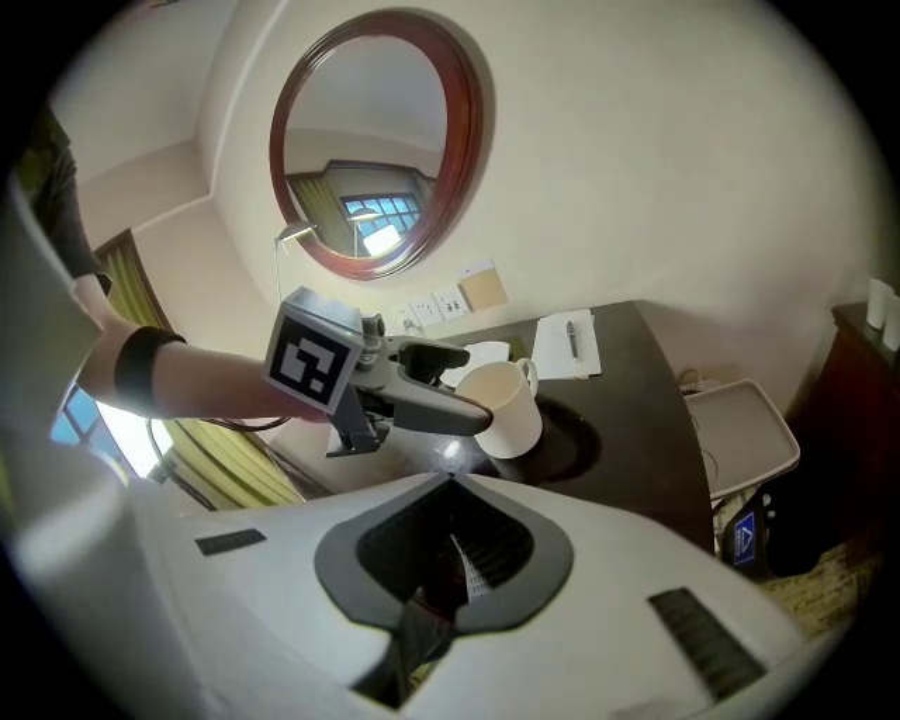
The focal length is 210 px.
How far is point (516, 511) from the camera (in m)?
0.073
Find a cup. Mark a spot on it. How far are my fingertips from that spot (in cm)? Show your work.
Where the fingertips would meet: pixel (439, 463), depth ≈ 10.7 cm
Cup: pixel (511, 411), depth ≈ 19.9 cm
Ahead = object depth - fingertip depth = 19.9 - 10.7 = 9.2 cm
Right of the fingertips ≈ 6.4 cm
Down from the fingertips ≈ -0.7 cm
Total distance = √(ahead² + right² + down²) = √(9.2² + 6.4² + (-0.7)²) = 11.2 cm
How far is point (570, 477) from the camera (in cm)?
19.1
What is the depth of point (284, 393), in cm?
15.6
